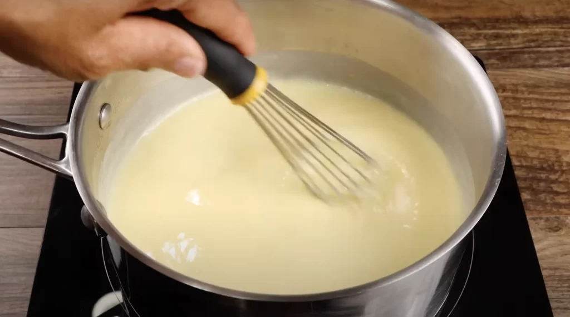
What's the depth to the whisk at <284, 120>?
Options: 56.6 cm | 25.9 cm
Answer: 56.6 cm
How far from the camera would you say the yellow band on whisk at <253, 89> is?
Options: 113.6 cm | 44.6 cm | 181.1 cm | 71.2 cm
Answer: 44.6 cm
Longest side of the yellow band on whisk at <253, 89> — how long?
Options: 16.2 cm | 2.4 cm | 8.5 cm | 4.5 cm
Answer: 2.4 cm
